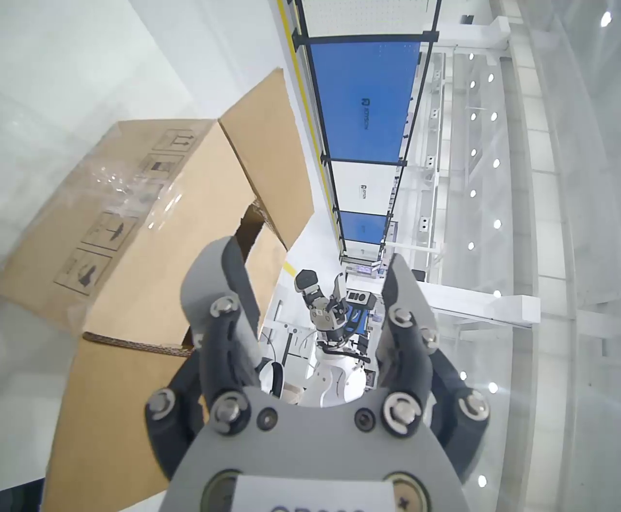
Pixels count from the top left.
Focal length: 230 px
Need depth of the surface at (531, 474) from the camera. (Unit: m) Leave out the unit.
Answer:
3.381
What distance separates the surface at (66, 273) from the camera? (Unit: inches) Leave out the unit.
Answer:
6.9
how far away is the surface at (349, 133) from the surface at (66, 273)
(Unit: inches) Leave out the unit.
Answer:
121.0
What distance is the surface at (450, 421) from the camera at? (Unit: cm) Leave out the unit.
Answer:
6.7
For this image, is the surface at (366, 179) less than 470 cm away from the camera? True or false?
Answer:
True
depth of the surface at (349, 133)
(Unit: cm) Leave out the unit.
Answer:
278.9
